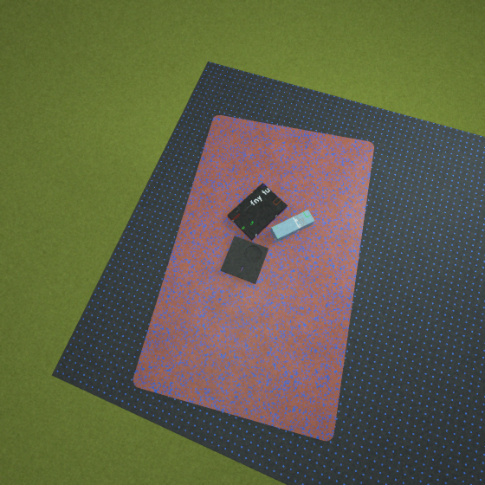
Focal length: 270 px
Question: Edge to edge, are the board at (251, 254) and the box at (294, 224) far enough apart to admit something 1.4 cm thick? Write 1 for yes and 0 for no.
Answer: 1

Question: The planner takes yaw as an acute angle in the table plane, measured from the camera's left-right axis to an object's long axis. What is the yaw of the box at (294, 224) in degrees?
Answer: 26

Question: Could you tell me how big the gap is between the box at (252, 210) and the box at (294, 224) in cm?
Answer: 1.5

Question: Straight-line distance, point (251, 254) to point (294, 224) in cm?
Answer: 11.9

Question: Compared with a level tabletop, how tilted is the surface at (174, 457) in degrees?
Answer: 0

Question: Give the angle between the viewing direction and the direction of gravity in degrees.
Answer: 15

